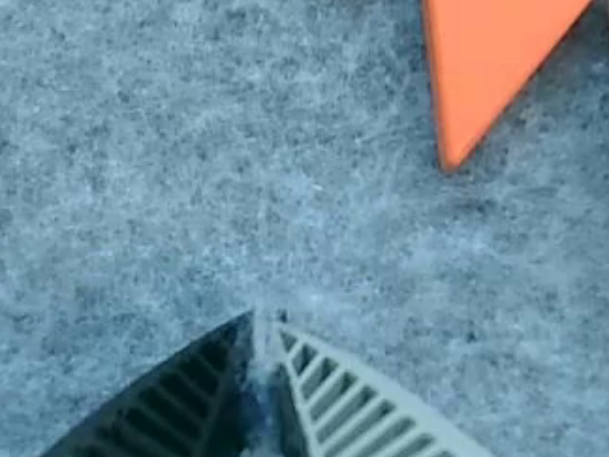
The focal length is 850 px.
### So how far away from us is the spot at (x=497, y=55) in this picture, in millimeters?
122 mm.

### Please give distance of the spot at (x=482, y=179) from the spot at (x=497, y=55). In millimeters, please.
About 19 mm.

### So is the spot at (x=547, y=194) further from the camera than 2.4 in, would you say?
yep

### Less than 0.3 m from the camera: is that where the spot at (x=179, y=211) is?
yep

